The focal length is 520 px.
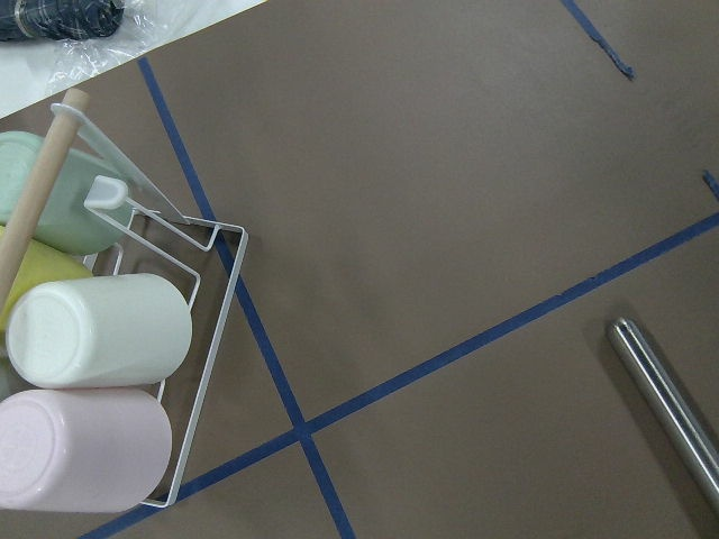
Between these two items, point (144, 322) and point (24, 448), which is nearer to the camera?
point (24, 448)

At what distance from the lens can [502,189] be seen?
451 mm

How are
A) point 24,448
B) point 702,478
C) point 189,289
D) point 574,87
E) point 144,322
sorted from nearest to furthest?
1. point 24,448
2. point 144,322
3. point 702,478
4. point 189,289
5. point 574,87

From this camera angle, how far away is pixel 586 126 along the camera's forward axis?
1.517ft

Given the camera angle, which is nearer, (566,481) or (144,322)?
(144,322)

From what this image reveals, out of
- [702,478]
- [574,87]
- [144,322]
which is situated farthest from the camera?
[574,87]

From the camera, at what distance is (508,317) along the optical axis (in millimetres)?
419

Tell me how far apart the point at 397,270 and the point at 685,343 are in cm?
23.1

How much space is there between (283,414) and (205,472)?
0.073 m

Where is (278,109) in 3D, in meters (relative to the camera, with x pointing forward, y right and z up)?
(0.488, -0.077, 0.152)

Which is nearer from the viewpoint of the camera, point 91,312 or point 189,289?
point 91,312

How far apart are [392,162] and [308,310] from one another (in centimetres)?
15.2

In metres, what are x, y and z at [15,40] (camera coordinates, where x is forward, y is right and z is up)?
(0.635, -0.422, 0.284)

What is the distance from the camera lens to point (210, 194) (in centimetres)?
46.7

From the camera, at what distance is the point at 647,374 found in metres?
0.388

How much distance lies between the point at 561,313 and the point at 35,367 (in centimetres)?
36.1

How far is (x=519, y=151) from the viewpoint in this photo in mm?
460

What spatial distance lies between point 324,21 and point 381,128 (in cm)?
13.4

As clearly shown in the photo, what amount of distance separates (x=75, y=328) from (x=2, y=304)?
4.0 centimetres

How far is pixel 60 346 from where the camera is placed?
27.3 cm

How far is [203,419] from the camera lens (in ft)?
1.348

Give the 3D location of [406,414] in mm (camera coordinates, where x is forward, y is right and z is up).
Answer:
(403, 35, -110)

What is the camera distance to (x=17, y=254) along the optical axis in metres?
0.278
